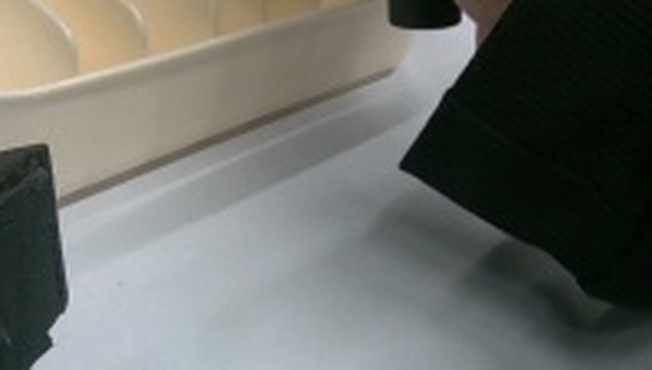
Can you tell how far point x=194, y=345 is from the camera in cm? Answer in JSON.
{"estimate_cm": 20.4}
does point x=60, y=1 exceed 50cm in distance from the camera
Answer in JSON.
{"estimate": false}
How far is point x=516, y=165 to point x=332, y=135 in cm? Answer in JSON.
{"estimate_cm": 12.3}
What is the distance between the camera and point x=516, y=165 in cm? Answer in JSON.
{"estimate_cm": 18.4}
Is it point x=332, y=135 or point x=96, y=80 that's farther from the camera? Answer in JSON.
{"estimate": "point x=332, y=135"}
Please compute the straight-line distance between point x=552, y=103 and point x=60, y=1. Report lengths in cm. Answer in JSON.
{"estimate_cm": 17.3}
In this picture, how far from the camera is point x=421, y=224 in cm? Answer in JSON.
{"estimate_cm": 26.0}
